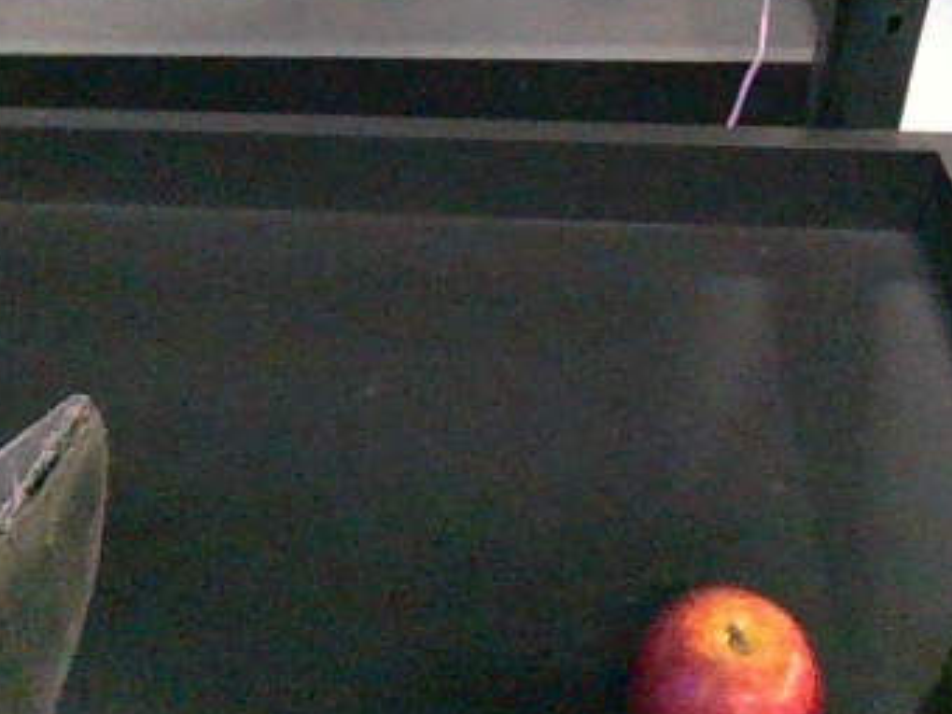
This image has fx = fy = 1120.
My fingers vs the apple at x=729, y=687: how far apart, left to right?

right by 9.6 centimetres

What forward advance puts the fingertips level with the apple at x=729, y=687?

21.2 centimetres

